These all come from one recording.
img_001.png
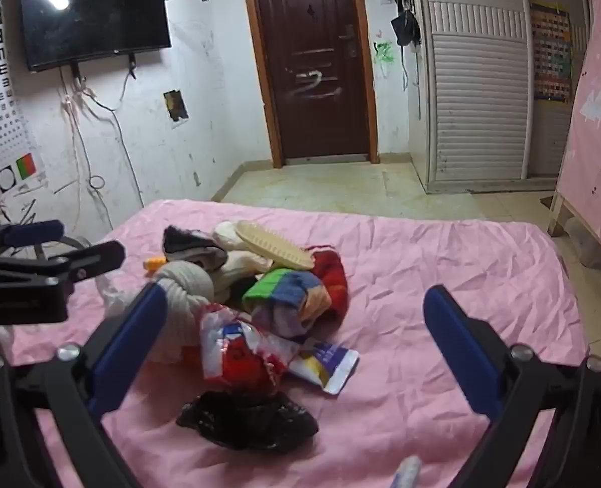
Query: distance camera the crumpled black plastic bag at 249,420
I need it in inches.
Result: 5.6
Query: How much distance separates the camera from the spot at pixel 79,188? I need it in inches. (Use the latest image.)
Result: 38.1
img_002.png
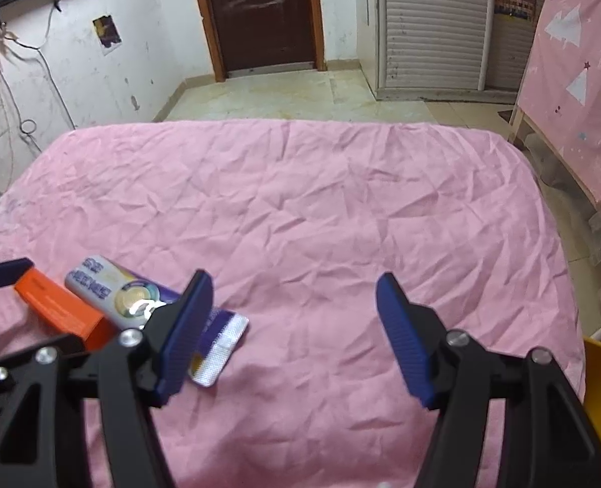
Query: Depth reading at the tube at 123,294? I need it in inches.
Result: 5.9
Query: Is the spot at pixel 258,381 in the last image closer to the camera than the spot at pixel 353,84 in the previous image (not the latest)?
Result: yes
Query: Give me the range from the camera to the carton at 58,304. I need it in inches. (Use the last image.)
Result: 5.5
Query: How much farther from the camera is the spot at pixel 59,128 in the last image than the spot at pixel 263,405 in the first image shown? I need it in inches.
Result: 31.6
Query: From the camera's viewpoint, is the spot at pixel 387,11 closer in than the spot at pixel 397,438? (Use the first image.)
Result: no
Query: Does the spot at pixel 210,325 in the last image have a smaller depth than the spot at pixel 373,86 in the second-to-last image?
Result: yes
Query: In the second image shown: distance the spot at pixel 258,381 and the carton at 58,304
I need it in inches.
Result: 5.0
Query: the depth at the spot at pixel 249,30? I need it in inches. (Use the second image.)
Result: 75.4
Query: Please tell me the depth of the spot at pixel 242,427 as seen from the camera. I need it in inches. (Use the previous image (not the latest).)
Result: 5.6
